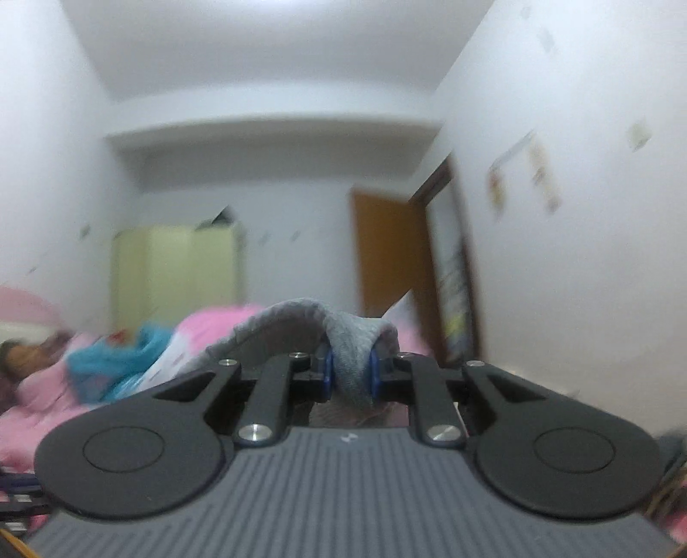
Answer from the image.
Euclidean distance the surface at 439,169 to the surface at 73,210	278 cm
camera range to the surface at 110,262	205 cm
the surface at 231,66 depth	198 cm
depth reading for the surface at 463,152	209 cm
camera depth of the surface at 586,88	95 cm
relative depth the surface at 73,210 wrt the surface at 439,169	-96 cm
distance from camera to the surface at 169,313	206 cm
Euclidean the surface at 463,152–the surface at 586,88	116 cm
